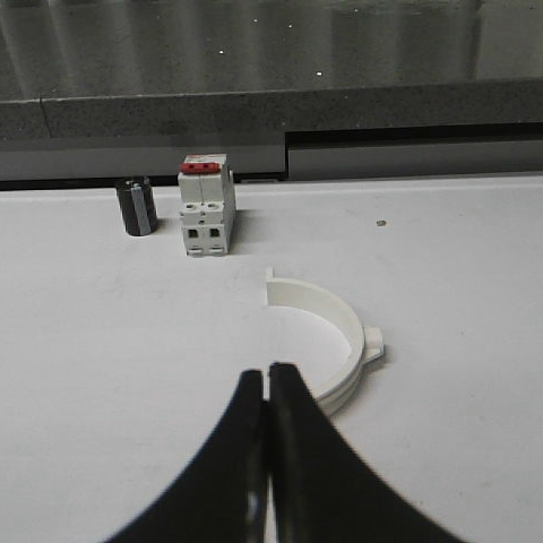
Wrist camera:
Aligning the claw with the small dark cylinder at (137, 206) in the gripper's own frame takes 4.5 inches to the left and 2.2 inches down.
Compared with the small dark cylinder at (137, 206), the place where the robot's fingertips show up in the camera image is lower.
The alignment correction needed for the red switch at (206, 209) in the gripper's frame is 2.0 inches to the left and 1.8 inches down.
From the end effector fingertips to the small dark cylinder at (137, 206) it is 15.2 inches.
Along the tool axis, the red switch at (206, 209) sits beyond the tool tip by 12.8 inches.
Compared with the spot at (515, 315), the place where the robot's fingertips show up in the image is lower.
